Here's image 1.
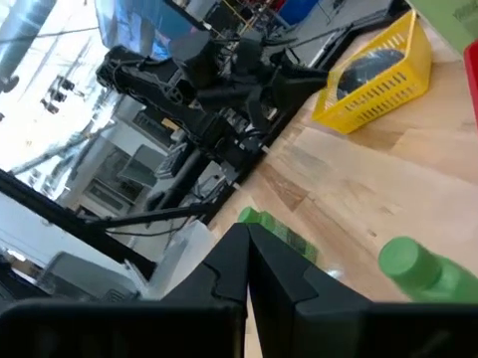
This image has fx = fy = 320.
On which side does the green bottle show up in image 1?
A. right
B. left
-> A.
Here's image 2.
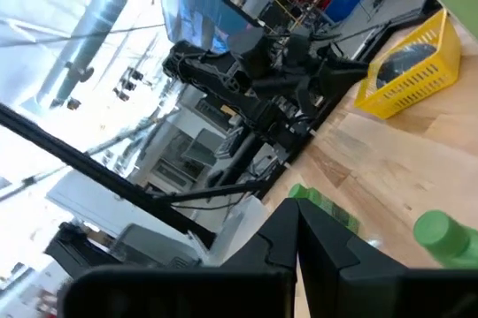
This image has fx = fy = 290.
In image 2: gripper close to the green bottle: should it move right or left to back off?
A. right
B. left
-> B.
